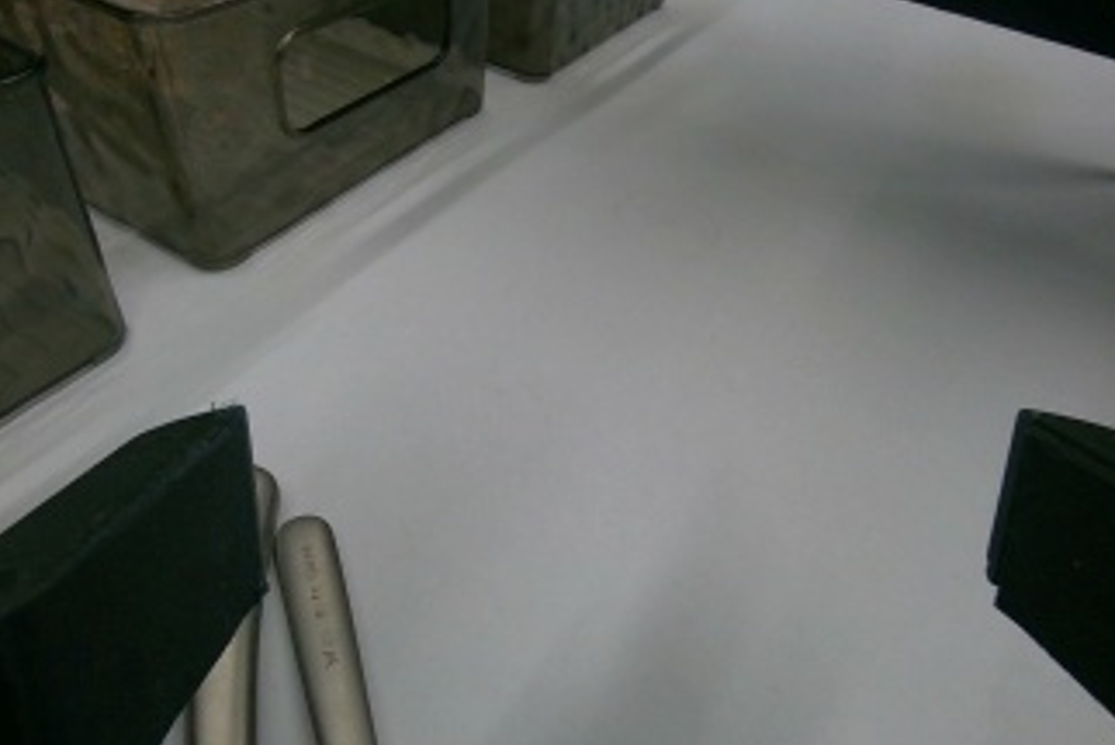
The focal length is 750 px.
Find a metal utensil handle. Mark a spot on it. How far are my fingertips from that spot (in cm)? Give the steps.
Where the fingertips would meet: at (621, 434), depth ≈ 11.4 cm
Metal utensil handle: at (316, 594), depth ≈ 16.4 cm
Ahead = object depth - fingertip depth = 16.4 - 11.4 = 5.0 cm
Right of the fingertips ≈ -6.2 cm
Down from the fingertips ≈ 3.8 cm
Total distance = √(ahead² + right² + down²) = √(5.0² + (-6.2)² + 3.8²) = 8.8 cm
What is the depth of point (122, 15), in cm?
18.0
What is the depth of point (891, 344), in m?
0.253
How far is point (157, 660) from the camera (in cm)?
7.0
